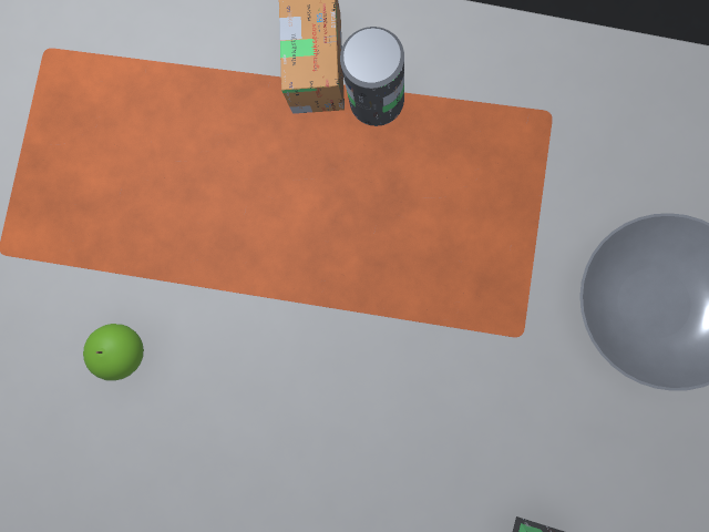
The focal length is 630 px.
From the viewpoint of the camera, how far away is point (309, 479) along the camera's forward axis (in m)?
0.717

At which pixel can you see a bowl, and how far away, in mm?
[651,300], 708 mm

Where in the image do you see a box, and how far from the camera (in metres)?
(311, 55), 0.699 metres

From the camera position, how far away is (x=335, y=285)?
0.740m

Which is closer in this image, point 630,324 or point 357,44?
point 357,44

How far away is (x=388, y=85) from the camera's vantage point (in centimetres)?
64.8

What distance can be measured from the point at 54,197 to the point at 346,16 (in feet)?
1.392

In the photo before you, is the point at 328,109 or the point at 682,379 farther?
the point at 328,109

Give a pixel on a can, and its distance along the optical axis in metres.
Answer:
(373, 74), 0.640 metres

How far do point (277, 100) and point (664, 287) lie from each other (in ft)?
1.643

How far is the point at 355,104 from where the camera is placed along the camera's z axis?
0.712 metres

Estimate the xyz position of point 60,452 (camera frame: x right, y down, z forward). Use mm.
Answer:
(-345, 219, 742)

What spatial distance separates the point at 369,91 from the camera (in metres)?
0.652

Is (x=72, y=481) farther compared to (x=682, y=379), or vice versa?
(x=72, y=481)

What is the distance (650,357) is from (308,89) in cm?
47.8

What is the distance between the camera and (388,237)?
74.2cm

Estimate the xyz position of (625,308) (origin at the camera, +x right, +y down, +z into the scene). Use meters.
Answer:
(0.304, 0.048, 0.709)

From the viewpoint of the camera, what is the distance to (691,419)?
2.274 feet

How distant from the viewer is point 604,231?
2.380 ft

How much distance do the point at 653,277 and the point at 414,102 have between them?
1.116 feet
